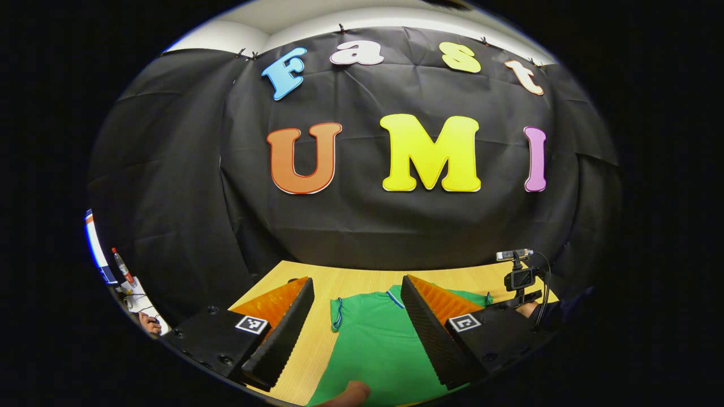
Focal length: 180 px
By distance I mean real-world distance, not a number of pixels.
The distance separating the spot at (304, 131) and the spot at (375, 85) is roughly 342 mm.
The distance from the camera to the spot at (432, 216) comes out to 568 mm.
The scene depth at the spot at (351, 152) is 595 mm.
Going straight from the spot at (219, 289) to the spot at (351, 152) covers 904 mm.
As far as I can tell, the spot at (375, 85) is 533 mm from the camera.
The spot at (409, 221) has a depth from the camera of 592 mm.
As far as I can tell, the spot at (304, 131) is 610 mm from the camera.
